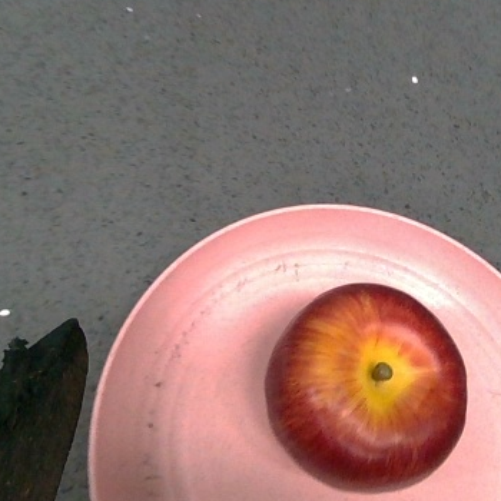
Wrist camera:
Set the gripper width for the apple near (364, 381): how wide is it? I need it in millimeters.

75 millimeters, roughly.

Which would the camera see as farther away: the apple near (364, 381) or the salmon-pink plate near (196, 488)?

The salmon-pink plate is the more distant one.

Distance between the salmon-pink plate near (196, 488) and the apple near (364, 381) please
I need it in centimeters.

They're about 9.2 centimeters apart.

